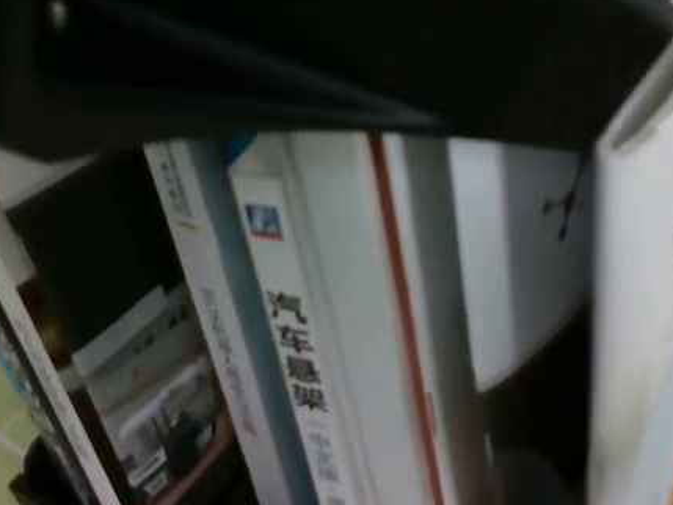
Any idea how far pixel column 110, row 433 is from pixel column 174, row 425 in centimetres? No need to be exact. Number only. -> 3
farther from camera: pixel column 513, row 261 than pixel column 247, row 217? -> No.
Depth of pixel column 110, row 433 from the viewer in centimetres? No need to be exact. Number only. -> 29
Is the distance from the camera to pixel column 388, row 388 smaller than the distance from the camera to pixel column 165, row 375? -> Yes.
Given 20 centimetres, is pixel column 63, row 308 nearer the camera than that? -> No.
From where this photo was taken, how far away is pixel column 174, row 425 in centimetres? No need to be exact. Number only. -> 31
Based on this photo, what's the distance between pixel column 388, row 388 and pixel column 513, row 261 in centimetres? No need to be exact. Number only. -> 5
